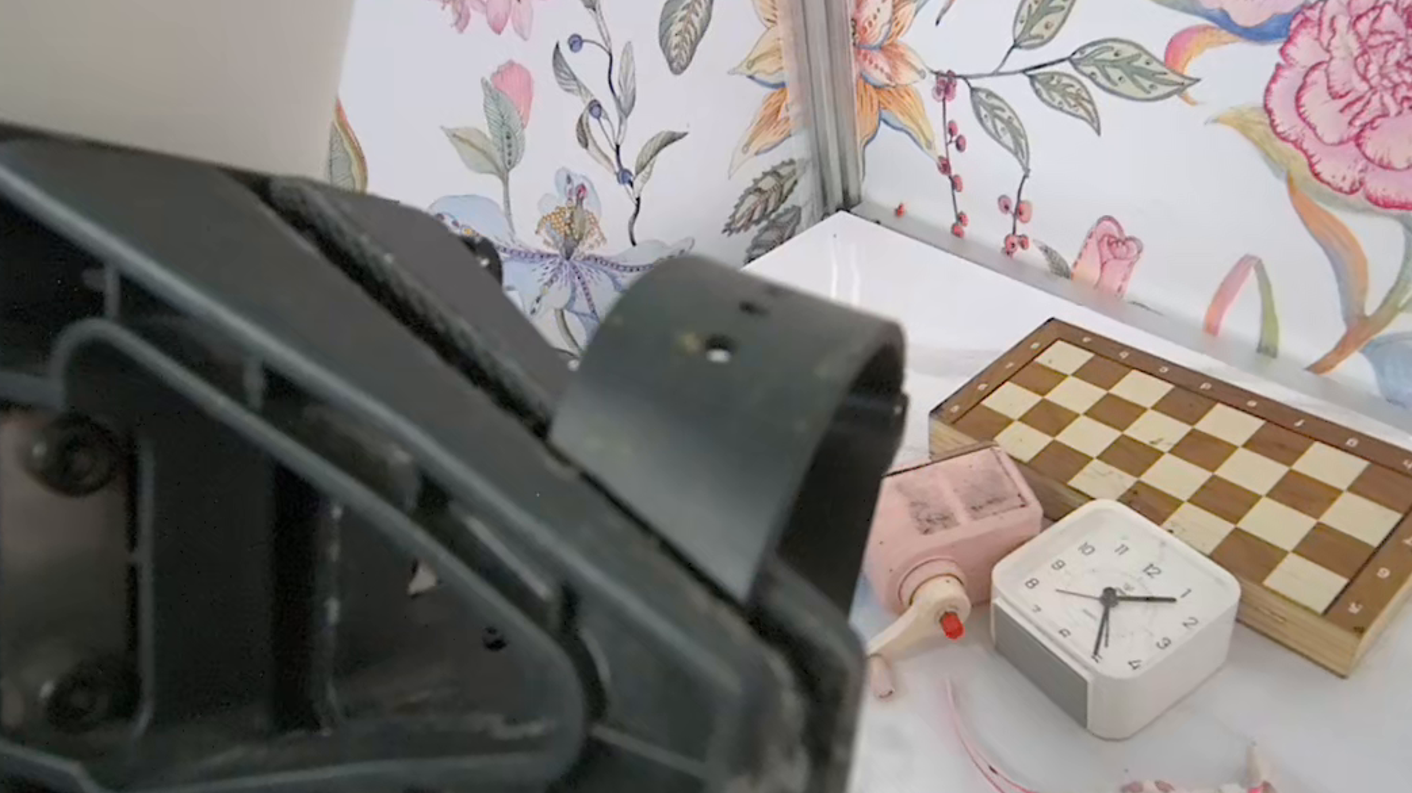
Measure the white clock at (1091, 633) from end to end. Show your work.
Real span ≈ 9.6 cm
Edge pixels: (1044, 690), (1174, 536)
Span in pixels = √((1174 - 1044)² + (690 - 536)²) = 202 px
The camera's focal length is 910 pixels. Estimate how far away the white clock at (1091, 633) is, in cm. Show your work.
Depth = focal length · real span / span in pixels = 910 · 9.6 / 202 = 43.2 cm
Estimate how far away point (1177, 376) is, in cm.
53.4
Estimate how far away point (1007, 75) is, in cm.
68.6
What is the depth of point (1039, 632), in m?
0.419
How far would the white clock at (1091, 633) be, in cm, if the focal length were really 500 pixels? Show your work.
Depth = focal length · real span / span in pixels = 500 · 9.6 / 202 = 23.8 cm
